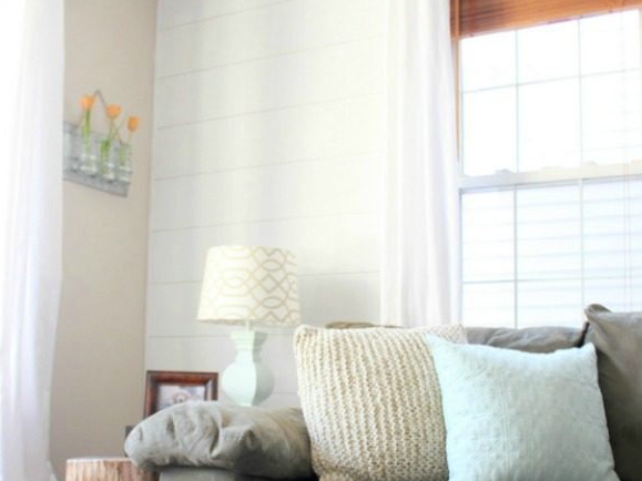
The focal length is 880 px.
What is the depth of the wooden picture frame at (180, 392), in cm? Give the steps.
Opposite edges: (144, 393), (217, 395)
Actual size ≈ 31.6 cm
Size in the image = √((217 - 144)² + (395 - 393)²) = 73 px
Depth = focal length × actual size / size in the image = 880 × 31.6 / 73 = 380.9 cm
